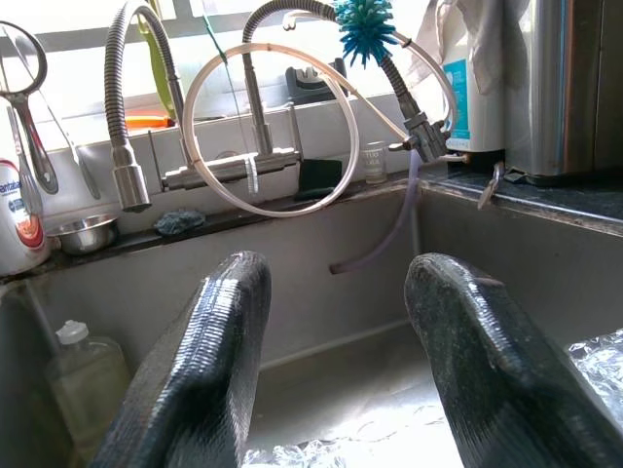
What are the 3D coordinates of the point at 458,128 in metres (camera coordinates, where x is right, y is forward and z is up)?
(0.204, 0.551, 0.152)

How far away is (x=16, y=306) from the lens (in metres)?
0.437

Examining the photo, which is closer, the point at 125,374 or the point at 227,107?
the point at 125,374

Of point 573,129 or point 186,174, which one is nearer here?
point 573,129

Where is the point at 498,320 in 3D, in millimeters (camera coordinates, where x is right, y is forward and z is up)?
(30, 64, -14)

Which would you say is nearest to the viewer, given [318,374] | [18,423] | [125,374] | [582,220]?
[582,220]

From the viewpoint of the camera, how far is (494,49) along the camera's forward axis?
464mm

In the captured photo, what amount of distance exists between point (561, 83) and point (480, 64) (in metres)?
0.108

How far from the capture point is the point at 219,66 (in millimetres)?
507

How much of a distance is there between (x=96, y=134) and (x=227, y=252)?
24.8 cm

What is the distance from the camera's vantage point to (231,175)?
0.518m

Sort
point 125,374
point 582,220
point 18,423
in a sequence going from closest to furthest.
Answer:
point 582,220, point 18,423, point 125,374

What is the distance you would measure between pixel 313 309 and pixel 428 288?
50.4 cm

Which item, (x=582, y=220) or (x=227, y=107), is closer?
(x=582, y=220)

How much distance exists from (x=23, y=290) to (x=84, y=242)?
3.31 inches

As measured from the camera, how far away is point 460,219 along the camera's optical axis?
484 mm

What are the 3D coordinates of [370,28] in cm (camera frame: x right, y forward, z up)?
(5.5, 38.0, 20.3)

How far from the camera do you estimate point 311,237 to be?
0.558 metres

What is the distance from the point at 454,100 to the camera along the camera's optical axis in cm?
47.0

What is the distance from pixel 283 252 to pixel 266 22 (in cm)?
30.2

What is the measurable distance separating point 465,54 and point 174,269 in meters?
0.472

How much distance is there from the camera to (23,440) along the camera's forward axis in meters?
0.391

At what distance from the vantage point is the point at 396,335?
605 millimetres
